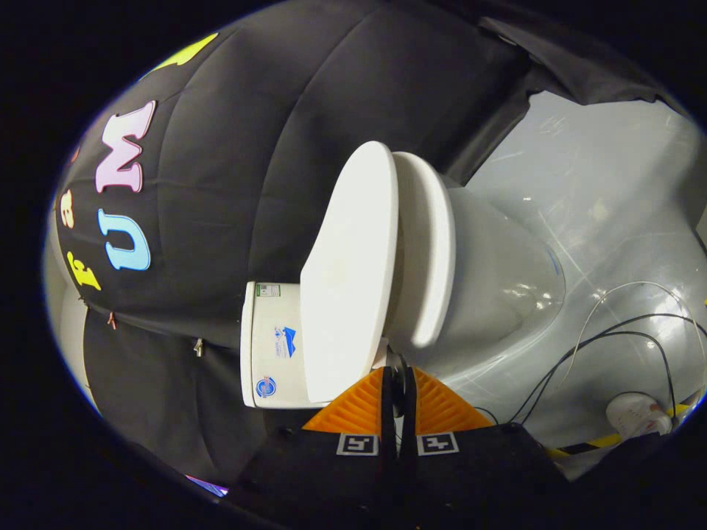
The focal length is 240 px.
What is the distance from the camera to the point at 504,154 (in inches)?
21.75

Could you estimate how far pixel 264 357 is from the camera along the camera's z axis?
1.546 feet

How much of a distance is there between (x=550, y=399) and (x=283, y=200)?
36.09 inches

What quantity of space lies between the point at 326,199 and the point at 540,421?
0.893 m

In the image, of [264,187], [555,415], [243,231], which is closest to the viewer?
[555,415]

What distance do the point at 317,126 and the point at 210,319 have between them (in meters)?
1.085

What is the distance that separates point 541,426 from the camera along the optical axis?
0.286m

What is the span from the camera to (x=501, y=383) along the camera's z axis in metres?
0.443

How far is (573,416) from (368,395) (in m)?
0.531

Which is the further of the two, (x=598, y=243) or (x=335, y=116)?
(x=335, y=116)

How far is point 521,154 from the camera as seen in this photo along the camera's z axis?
494mm

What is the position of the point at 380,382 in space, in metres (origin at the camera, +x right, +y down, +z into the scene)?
(0.012, 0.072, 0.114)

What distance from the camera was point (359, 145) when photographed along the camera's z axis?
587mm

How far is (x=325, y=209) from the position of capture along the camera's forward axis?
740 millimetres

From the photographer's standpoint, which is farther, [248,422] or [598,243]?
[248,422]

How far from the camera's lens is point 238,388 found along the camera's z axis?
3.389 ft

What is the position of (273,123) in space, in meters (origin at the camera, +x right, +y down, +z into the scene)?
(-0.227, -0.414, 0.496)
